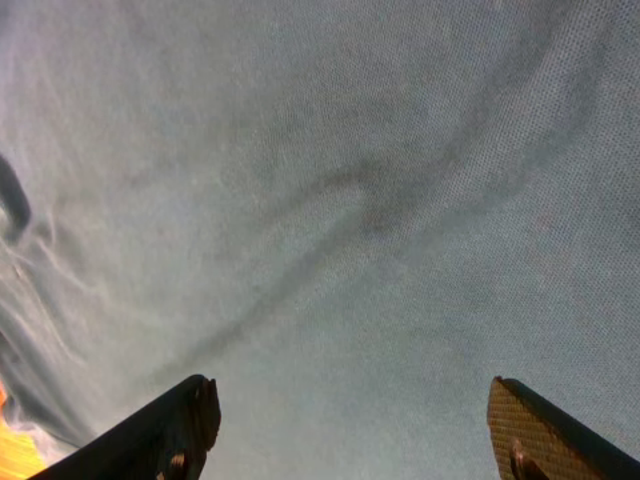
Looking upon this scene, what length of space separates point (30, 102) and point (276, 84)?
0.219 m

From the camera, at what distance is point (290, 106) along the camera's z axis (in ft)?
0.624

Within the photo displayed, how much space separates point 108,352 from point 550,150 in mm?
352

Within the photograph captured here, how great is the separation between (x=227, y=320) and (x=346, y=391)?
0.083m

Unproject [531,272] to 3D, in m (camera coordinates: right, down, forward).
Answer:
(0.077, 0.012, 0.152)

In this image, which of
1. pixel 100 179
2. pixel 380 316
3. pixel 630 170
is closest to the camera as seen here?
pixel 630 170

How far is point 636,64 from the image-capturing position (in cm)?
11.7

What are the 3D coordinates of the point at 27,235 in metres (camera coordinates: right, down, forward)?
(-0.243, -0.004, 0.379)

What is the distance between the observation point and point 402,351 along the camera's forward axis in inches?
7.67

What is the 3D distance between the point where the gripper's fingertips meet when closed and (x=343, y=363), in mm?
126

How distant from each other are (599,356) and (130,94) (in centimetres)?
26.1

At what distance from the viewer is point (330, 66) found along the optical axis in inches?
6.84

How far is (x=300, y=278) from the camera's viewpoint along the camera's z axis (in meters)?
0.217

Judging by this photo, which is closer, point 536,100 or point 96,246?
point 536,100

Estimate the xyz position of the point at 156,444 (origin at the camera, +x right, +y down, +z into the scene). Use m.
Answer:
(-0.026, 0.032, 0.070)

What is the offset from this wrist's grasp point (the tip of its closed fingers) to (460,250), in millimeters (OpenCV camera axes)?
(48, -31, 70)

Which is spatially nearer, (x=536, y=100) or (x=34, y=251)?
(x=536, y=100)

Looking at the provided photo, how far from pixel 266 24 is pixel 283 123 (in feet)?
0.135

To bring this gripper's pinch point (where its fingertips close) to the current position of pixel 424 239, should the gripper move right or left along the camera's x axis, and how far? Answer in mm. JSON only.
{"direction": "right", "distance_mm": 35}

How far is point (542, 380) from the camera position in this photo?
161 millimetres

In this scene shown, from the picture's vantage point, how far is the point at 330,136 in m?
0.183

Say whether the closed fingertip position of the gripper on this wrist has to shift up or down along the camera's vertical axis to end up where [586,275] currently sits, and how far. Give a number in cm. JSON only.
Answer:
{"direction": "up", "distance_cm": 2.2}

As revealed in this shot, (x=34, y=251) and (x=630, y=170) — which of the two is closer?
(x=630, y=170)

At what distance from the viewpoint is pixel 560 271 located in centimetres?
14.6

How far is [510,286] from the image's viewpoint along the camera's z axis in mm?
158

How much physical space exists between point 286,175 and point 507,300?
11.1cm

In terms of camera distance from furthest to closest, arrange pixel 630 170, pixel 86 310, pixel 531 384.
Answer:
pixel 86 310, pixel 531 384, pixel 630 170
